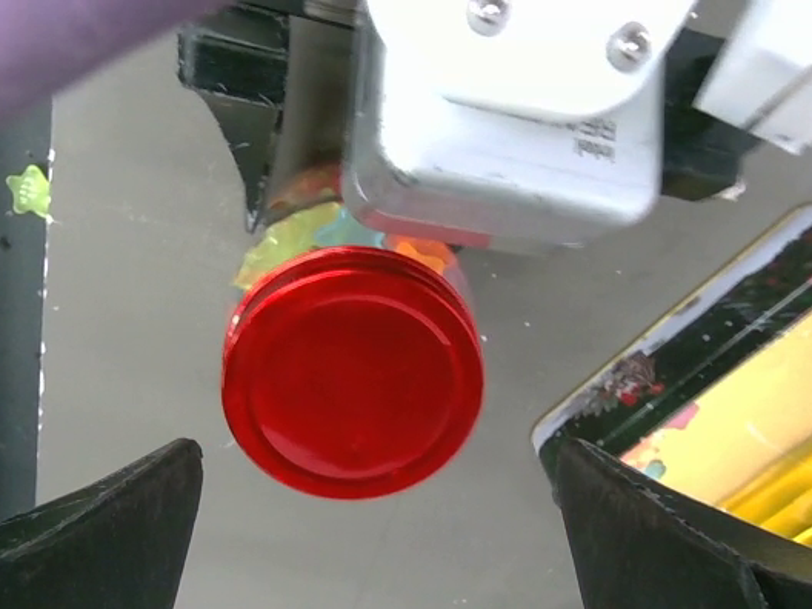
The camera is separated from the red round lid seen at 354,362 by 14 cm.
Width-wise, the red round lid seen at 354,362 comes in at 6 cm.
